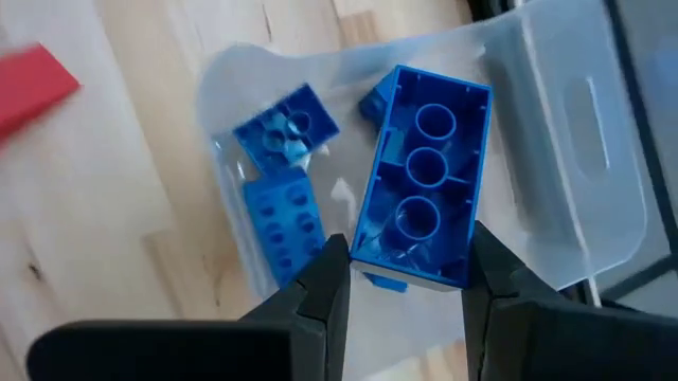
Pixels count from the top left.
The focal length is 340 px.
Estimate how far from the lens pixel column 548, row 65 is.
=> 0.191 m
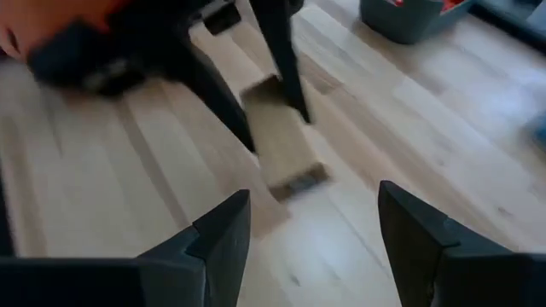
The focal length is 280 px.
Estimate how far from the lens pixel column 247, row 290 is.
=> 0.239 m
